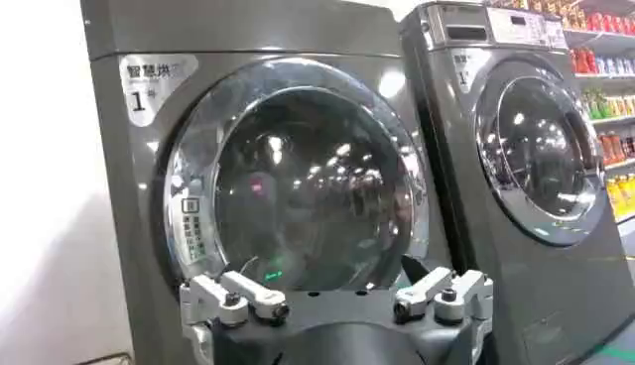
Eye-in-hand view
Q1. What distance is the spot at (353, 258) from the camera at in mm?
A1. 651 millimeters

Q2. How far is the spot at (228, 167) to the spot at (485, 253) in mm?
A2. 608 millimeters

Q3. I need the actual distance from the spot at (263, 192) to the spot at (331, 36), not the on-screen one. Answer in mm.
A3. 378 millimeters

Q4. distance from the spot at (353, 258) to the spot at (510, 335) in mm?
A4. 424 millimeters

